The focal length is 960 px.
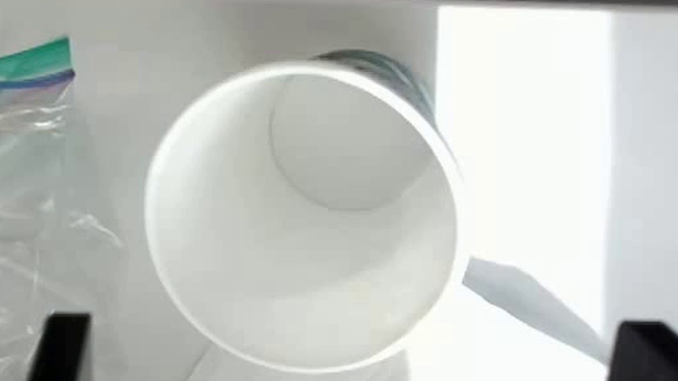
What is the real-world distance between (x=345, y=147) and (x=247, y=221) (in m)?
0.059

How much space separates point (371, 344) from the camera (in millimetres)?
272

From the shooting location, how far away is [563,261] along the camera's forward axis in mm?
373

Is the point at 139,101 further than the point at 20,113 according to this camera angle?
Yes

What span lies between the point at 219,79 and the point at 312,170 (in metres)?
0.050

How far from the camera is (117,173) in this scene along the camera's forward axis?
0.388 m

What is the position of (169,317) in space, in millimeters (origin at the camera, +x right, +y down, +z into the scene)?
(-72, 54, 403)

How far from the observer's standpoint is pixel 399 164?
0.364 m

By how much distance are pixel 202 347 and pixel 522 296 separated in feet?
0.429

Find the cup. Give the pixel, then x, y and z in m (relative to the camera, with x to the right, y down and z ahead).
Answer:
(304, 225), at (-0.013, 0.013, 0.353)

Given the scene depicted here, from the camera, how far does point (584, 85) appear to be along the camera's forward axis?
1.161ft

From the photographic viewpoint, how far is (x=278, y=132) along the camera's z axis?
0.370 meters

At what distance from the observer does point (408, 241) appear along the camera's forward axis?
0.322 m

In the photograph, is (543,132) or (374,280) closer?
(374,280)

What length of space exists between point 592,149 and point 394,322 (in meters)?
0.121

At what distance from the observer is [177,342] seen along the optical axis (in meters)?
0.406

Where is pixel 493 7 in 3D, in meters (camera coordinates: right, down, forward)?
(0.051, -0.063, 0.351)

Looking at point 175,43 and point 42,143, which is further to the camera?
point 175,43
